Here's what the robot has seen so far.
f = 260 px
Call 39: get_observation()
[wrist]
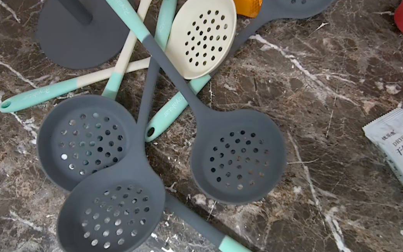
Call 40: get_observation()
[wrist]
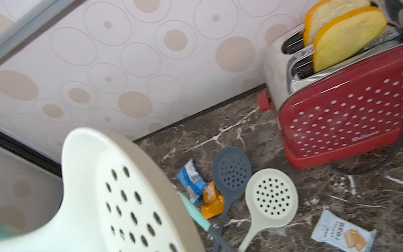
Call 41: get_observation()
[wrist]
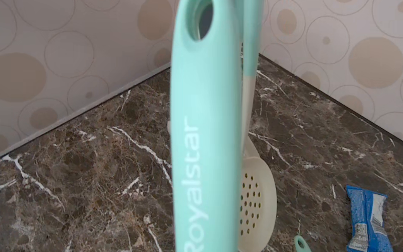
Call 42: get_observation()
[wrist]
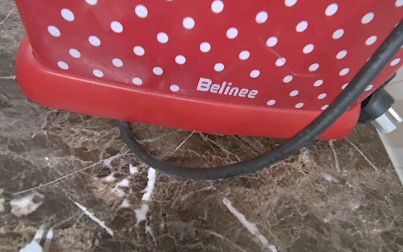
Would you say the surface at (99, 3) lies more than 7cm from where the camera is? Yes.
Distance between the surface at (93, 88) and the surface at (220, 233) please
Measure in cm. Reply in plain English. I'd say 12.2cm.
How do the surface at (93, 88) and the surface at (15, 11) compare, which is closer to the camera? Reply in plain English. Should be the surface at (93, 88).
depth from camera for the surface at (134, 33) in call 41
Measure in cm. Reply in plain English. Somewhere near 65.6cm.
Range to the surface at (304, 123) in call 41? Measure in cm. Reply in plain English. Roughly 56.1cm.
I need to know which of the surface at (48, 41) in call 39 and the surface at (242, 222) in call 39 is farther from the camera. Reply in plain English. The surface at (48, 41) in call 39 is the farther one.
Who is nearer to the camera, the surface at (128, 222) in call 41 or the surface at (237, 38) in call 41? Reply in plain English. That would be the surface at (237, 38) in call 41.
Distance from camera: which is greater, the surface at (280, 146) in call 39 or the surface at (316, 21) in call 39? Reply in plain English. Probably the surface at (316, 21) in call 39.
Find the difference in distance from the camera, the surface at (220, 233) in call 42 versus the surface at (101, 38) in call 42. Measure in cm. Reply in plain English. Roughly 3.0cm farther from the camera.
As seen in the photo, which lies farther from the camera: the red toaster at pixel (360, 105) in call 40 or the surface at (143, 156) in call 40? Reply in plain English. The farther one is the red toaster at pixel (360, 105) in call 40.
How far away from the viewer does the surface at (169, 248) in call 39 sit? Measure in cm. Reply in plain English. About 28.5cm.
